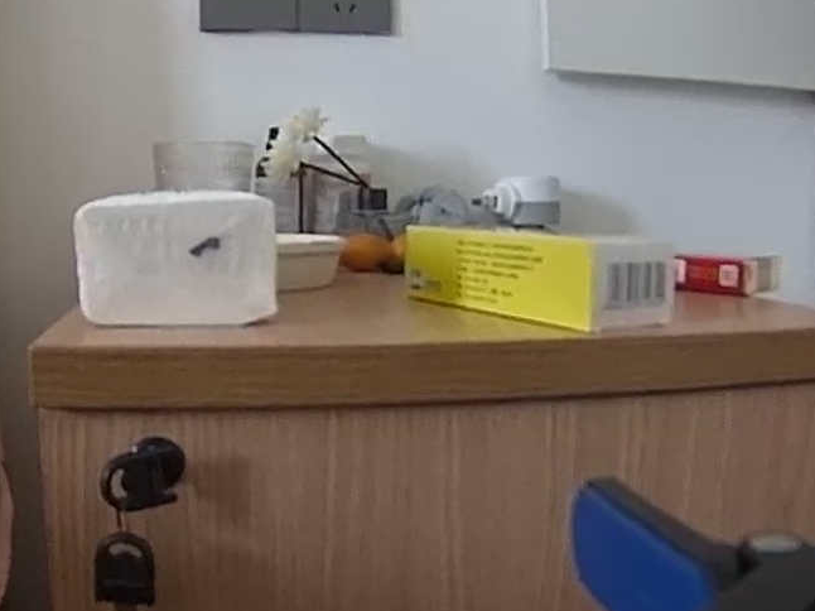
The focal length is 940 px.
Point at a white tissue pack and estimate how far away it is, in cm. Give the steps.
Position in the image: (159, 256)
Edges: (77, 258), (275, 258)
Span in pixels = 275 - 77 = 198 px
Real span ≈ 8.9 cm
Distance from the camera = focal length · real span / span in pixels = 940 · 8.9 / 198 = 42.3 cm
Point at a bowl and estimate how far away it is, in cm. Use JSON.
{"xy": [305, 256], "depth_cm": 58.9}
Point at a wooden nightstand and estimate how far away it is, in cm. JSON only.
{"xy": [362, 542], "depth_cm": 38.8}
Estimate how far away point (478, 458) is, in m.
0.39
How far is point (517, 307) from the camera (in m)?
0.44
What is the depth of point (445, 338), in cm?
38.7
